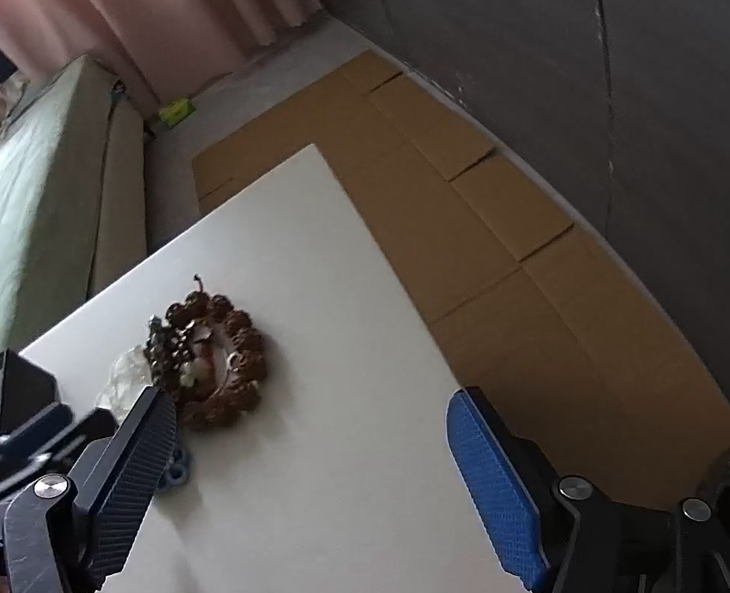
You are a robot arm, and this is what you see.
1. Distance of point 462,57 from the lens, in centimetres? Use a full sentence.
In camera coordinates, point 462,57 has a depth of 79.8 centimetres.
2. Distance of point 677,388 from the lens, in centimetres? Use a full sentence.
In camera coordinates, point 677,388 has a depth of 53.7 centimetres.
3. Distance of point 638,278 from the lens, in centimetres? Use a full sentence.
In camera coordinates, point 638,278 has a depth of 64.0 centimetres.
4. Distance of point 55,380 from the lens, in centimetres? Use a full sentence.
In camera coordinates, point 55,380 has a depth of 35.2 centimetres.
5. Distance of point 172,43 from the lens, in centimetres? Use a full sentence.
In camera coordinates, point 172,43 has a depth of 133.8 centimetres.
